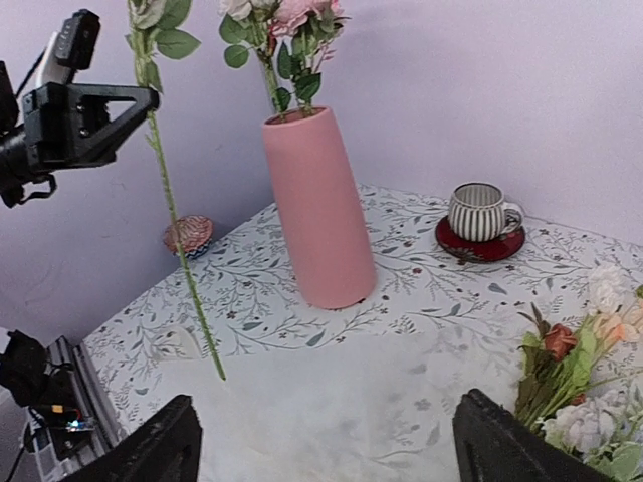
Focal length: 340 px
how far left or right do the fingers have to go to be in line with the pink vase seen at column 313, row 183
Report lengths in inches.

0.4 in left

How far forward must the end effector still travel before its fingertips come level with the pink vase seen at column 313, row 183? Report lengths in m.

0.317 m

